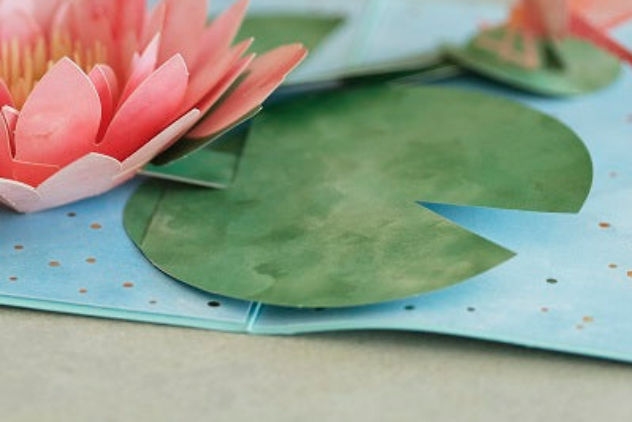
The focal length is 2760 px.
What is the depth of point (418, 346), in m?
0.634
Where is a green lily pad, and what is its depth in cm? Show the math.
Position in the image: (361, 197)
Edge pixels: (137, 245), (583, 146)
Size in the image = sqrt((583 - 137)^2 + (245 - 146)^2) = 457 px
Physical size ≈ 11.4 cm
Distance = focal length * physical size / size in the image = 2760 * 11.4 / 457 = 68.8 cm
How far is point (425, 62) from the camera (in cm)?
74.5
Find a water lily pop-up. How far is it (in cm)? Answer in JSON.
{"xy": [59, 72], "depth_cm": 66.0}
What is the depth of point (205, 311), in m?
0.645
